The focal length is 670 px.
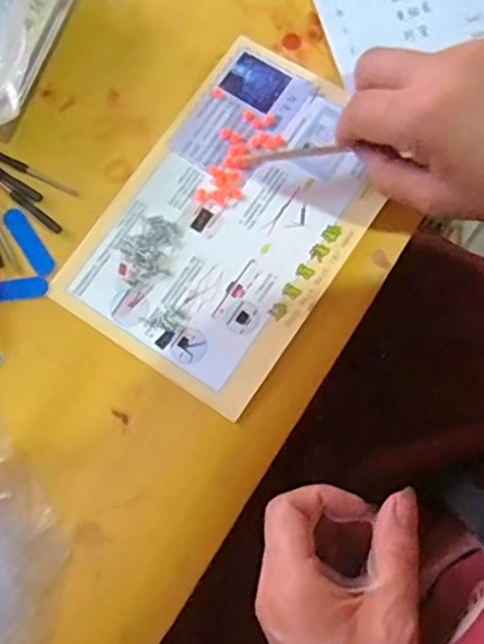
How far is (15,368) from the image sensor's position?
387 mm

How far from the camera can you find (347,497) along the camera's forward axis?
13.54 inches

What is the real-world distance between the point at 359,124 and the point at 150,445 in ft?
0.676

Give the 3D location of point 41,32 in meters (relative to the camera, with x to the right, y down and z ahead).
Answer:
(-0.113, -0.162, 0.382)

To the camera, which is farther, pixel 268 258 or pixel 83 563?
pixel 268 258

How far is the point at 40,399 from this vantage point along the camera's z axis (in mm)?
382

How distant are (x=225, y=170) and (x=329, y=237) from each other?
7.7 cm

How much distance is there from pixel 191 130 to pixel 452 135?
171 millimetres

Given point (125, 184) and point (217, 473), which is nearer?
point (217, 473)

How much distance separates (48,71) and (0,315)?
0.543 ft

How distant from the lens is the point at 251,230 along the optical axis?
0.403m

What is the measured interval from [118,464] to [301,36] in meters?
0.292

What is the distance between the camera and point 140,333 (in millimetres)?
389

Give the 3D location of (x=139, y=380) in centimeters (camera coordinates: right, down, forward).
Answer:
(-5.9, 3.4, 38.2)

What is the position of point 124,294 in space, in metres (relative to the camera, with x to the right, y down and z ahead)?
(-0.070, -0.016, 0.396)

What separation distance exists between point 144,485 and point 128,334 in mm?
88

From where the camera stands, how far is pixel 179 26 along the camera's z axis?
0.445m

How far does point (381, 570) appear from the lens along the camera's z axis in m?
0.318

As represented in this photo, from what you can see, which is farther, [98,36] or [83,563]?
[98,36]

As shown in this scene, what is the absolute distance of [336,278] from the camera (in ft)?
1.289

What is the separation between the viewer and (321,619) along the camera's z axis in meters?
0.304
